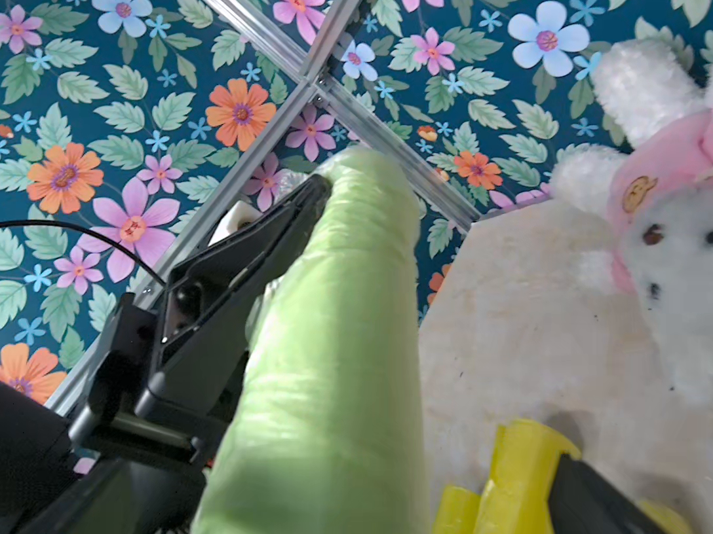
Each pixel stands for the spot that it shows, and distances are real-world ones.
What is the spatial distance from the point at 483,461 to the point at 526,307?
0.18 meters

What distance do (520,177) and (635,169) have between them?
0.32 meters

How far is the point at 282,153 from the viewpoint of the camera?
74.9 centimetres

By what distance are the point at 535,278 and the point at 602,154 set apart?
0.528ft

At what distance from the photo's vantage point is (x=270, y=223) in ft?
0.45

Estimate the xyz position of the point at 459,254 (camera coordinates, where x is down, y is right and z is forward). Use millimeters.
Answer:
(-23, 174, 766)

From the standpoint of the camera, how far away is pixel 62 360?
623 mm

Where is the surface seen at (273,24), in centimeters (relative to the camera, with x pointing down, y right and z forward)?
(-38.0, -13.9, 70.3)

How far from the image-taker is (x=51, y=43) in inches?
25.05

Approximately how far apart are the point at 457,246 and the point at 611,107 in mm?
439

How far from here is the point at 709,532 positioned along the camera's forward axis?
0.946 ft

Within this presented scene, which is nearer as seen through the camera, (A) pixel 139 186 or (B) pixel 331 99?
(A) pixel 139 186

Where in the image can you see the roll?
(334,361)

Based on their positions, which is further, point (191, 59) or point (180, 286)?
point (191, 59)

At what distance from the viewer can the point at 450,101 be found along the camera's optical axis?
64.3cm

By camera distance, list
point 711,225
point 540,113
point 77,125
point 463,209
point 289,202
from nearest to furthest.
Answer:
point 289,202, point 711,225, point 540,113, point 77,125, point 463,209

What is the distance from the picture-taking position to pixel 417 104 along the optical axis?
0.69 m

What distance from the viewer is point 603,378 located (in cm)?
40.8
